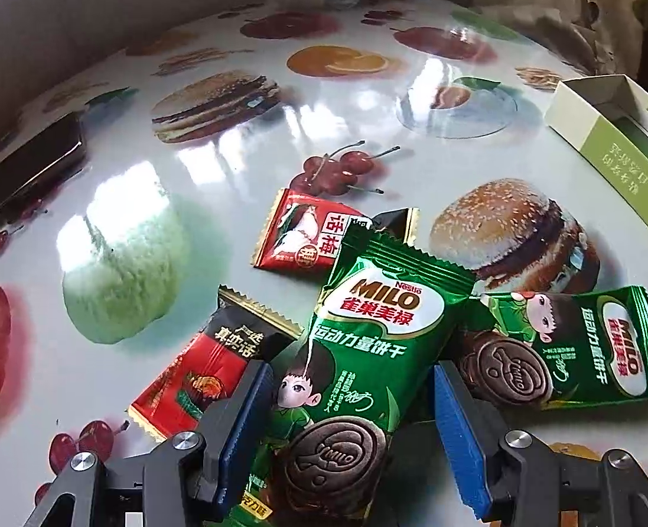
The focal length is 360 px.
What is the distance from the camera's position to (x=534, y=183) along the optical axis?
0.184 m

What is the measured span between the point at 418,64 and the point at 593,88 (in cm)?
15.1

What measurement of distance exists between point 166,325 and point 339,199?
0.322ft

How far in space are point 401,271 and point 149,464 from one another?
4.03 inches

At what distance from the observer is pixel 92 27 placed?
29.4cm

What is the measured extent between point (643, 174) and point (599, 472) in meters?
0.199

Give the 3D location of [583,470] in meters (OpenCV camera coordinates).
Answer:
(0.060, 0.048, 0.058)

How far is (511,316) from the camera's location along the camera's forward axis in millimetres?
123

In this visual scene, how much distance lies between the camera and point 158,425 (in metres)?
0.106

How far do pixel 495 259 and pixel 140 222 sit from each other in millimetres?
175

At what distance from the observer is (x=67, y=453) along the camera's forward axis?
10.8 centimetres

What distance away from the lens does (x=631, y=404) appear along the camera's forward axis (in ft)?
0.366

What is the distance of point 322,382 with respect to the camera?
0.360 feet

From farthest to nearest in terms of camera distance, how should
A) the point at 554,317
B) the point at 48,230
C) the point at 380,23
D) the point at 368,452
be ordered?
the point at 380,23
the point at 48,230
the point at 554,317
the point at 368,452

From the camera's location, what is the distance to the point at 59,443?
0.359 feet

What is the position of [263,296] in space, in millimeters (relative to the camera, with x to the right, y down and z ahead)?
(-25, 13, 147)

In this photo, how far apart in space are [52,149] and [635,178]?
0.399 metres

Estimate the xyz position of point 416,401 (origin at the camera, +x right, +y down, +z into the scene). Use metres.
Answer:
(0.031, 0.047, 0.116)

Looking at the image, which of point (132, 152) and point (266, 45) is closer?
point (132, 152)

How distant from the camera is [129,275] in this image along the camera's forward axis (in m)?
0.153

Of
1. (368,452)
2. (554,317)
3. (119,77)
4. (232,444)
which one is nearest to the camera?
(232,444)

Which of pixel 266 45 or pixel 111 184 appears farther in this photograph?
pixel 266 45
